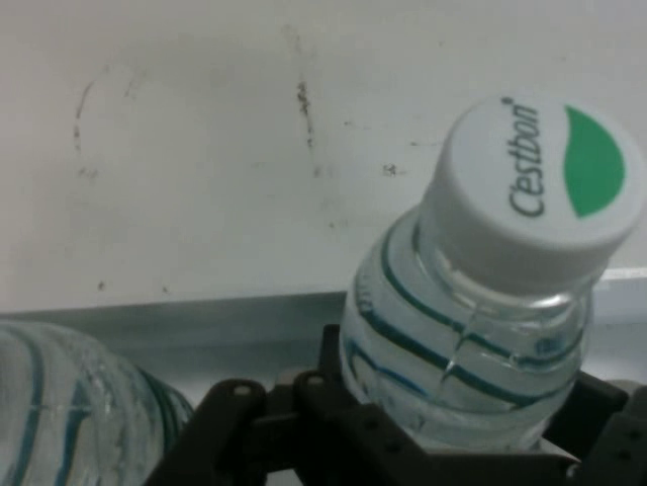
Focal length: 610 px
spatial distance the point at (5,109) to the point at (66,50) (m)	0.049
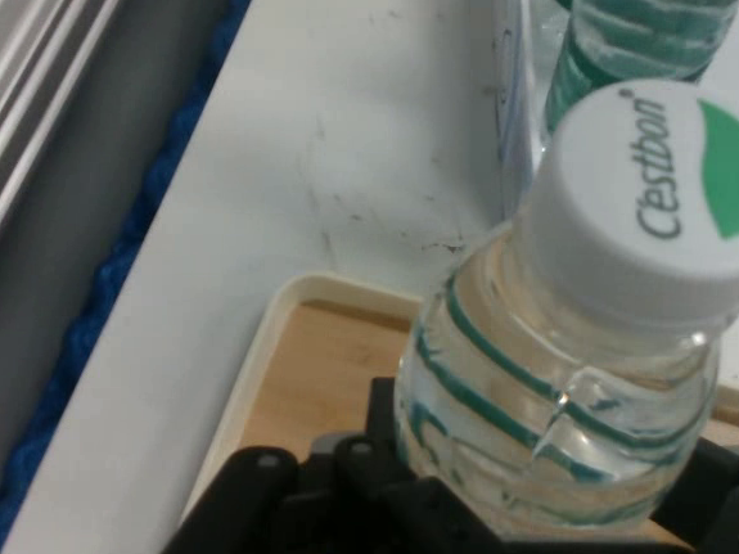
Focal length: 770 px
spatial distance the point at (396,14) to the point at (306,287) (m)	0.175
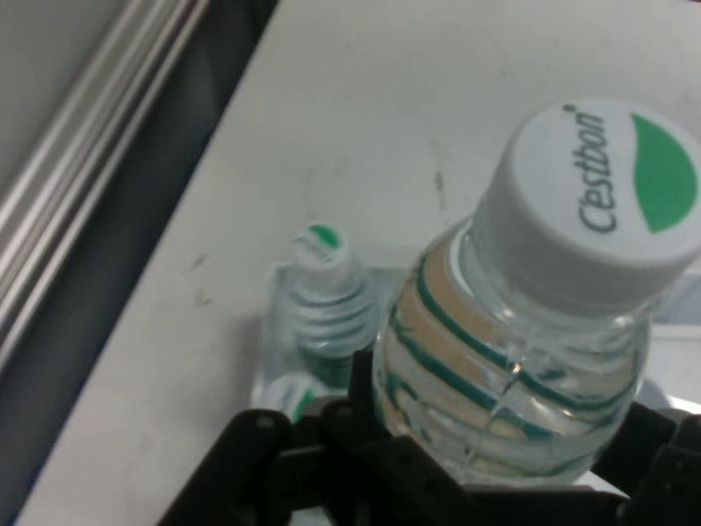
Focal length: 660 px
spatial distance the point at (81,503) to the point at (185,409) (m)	0.094
